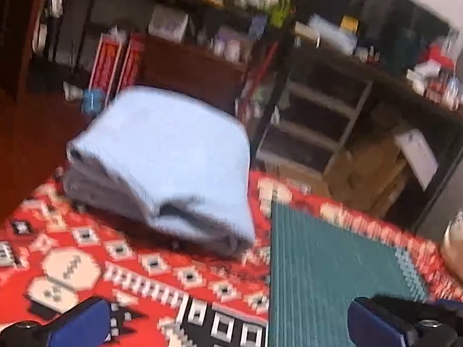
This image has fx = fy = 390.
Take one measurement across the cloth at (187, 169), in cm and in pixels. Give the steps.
Actual size ≈ 26.3 cm
Edges: (85, 131), (246, 191)
Apparent size = √((246 − 85)² + (191 − 131)²) = 172 px
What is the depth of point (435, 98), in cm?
163.7
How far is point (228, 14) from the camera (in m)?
1.736
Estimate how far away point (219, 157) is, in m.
0.644
